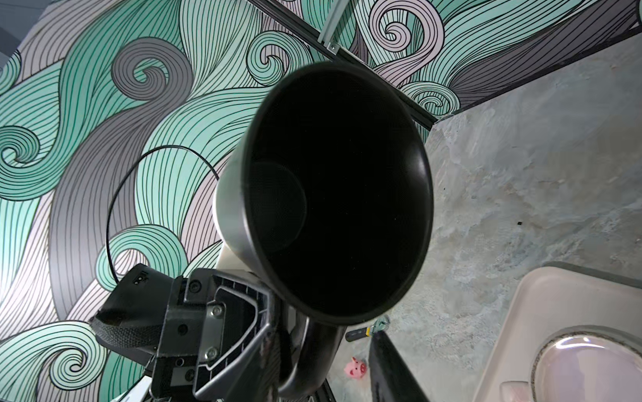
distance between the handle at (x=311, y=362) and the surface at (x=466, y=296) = 38 cm.
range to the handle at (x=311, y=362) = 10 cm.
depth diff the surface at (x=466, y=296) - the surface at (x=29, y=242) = -15 cm.
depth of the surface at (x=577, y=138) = 37 cm.
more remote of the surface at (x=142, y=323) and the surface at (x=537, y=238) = The surface at (x=537, y=238).
